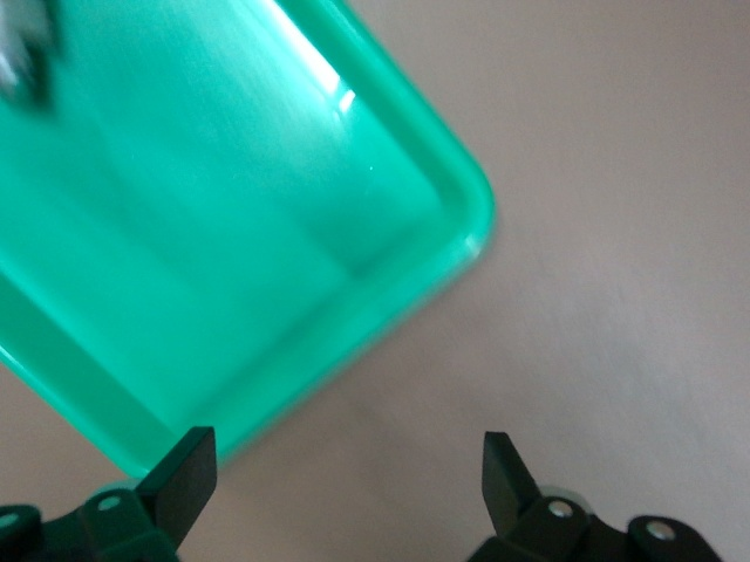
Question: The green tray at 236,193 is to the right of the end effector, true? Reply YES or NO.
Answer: NO

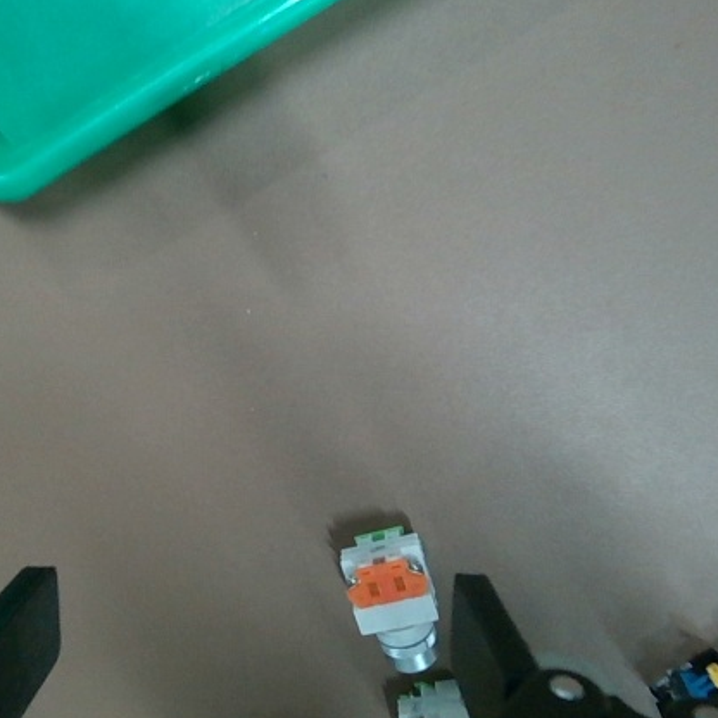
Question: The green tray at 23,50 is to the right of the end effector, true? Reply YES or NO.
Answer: NO

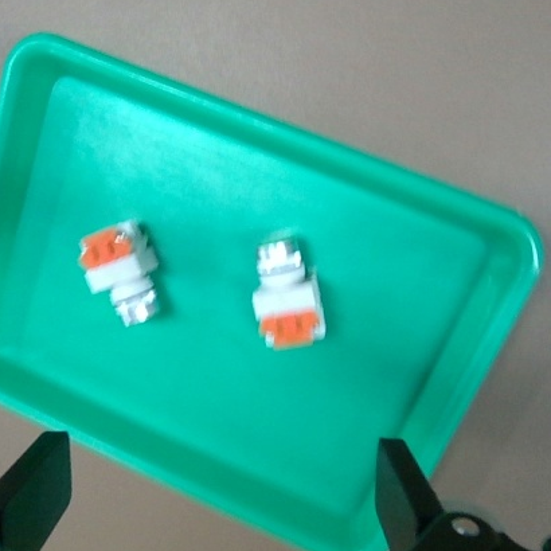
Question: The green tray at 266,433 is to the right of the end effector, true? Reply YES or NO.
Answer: YES

